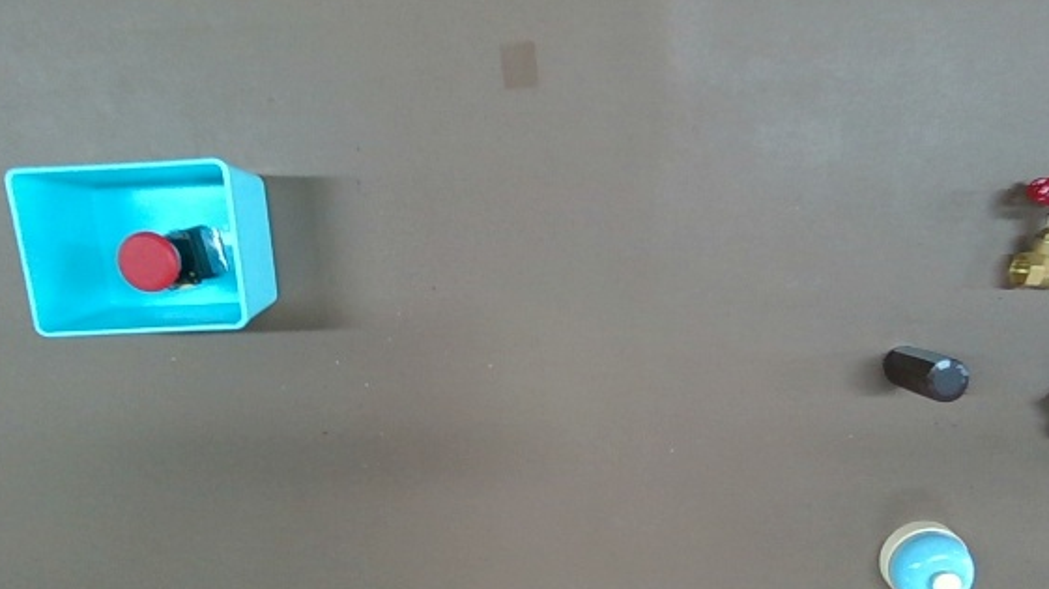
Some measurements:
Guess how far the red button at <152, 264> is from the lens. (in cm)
The red button at <152, 264> sits about 45.5 centimeters away.
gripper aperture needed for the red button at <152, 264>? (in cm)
My estimate is 3.9 centimeters.
